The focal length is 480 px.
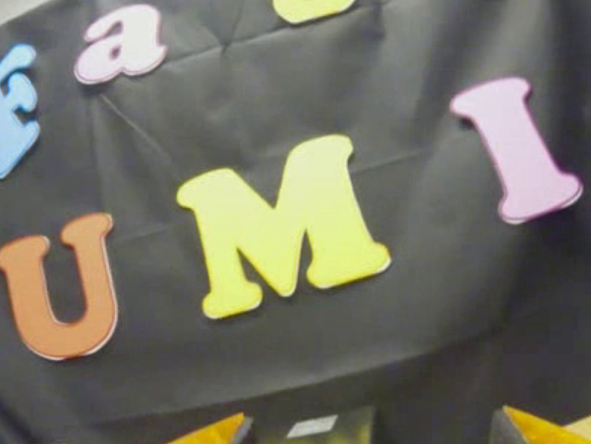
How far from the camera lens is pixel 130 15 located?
0.978 m

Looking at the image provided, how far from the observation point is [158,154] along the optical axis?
907 millimetres

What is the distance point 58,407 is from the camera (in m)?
0.803

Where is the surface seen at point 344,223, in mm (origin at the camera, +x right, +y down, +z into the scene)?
(85, 3, 824)

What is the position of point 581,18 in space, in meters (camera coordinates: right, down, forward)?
(0.596, -0.512, 0.796)

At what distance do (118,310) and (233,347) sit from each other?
0.236m

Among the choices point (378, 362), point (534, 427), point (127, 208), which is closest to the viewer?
point (534, 427)

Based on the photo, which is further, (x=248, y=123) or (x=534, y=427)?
(x=248, y=123)

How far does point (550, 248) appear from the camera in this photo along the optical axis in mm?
739

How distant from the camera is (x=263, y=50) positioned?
36.11 inches

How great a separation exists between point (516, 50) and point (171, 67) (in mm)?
710

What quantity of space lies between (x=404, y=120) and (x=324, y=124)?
0.149 m

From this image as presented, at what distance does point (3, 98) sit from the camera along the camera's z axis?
3.058 feet

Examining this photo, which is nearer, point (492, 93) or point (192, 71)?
point (492, 93)

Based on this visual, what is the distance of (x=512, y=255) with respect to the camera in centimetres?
74.2

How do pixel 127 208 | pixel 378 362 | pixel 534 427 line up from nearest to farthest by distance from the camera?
pixel 534 427, pixel 378 362, pixel 127 208

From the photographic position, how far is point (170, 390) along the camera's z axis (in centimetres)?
79.8

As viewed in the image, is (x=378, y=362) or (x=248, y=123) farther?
(x=248, y=123)

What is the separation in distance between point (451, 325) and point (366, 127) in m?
0.431

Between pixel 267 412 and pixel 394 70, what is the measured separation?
0.756m

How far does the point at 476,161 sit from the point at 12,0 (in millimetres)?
1546

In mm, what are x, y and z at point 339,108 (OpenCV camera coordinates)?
(80, -244, 870)

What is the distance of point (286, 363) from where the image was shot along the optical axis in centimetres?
78.6
